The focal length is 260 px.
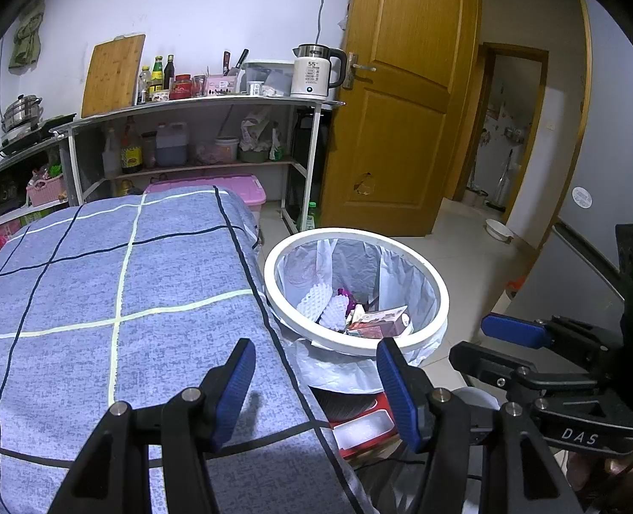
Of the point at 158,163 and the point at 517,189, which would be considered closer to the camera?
the point at 158,163

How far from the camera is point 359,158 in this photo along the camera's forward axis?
3.968 ft

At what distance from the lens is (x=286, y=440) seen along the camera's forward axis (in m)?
0.151

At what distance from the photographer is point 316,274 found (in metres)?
0.427

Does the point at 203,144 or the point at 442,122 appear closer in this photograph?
the point at 203,144

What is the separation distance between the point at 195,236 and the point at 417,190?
1.369 meters

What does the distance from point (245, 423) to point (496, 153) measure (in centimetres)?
358.2

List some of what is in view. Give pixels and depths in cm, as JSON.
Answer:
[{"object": "open doorway", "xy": [510, 127], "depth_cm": 234.9}, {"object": "wooden door", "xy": [397, 123], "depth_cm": 115.6}, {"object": "blue checked cloth", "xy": [106, 298], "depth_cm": 22.9}]

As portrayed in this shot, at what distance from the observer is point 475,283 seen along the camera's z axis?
1.291 m

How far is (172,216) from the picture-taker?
0.396 metres

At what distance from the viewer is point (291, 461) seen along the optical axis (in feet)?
0.451

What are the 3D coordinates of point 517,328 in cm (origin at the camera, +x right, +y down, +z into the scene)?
(14.6, 4.9, 14.4)

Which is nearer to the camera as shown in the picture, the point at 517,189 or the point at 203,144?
the point at 203,144

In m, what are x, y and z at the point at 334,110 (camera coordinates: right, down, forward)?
(0.083, -0.668, 1.057)

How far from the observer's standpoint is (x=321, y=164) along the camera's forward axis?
1.243 meters

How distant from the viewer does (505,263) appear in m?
1.587

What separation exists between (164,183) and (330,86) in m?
0.861

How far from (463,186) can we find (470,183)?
0.637 feet
